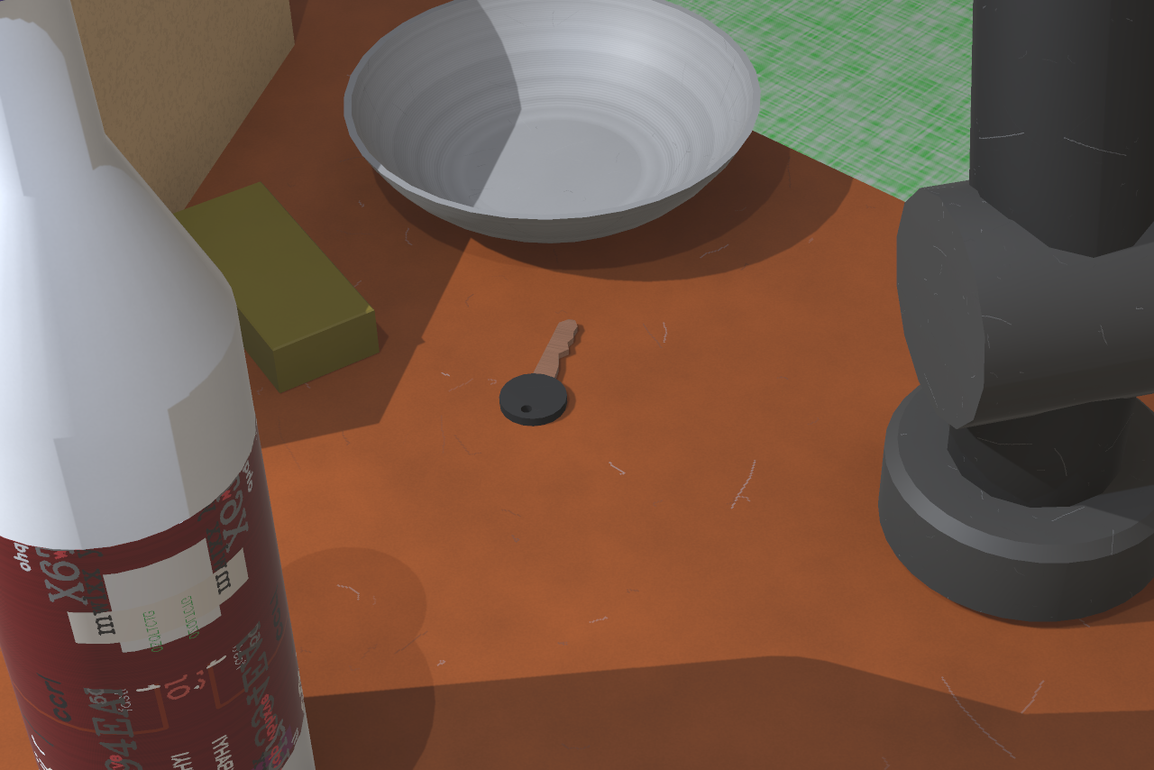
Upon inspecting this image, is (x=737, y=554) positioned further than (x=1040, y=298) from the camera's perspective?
Yes

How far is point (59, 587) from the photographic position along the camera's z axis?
0.498 m

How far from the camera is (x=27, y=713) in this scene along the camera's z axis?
55.0cm

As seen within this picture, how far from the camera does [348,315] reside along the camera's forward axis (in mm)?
752

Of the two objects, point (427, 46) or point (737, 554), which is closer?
point (737, 554)

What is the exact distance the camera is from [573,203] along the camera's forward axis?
2.716ft

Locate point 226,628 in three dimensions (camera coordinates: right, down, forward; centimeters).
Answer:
(-8.9, 6.2, 52.6)

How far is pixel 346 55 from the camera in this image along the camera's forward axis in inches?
36.19

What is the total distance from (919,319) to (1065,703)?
0.415ft

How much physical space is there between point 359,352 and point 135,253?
30.1 cm

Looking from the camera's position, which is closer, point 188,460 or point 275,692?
point 188,460

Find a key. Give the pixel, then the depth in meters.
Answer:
[540,386], 0.747 meters

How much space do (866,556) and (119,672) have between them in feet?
0.885

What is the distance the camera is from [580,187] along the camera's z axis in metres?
0.835

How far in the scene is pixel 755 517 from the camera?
70.1cm

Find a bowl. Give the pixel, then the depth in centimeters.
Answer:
(552, 113), 87.5 centimeters

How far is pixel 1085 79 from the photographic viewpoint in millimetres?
567

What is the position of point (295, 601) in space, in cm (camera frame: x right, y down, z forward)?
(-9.2, 7.1, 67.7)

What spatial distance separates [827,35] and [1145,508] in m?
1.815
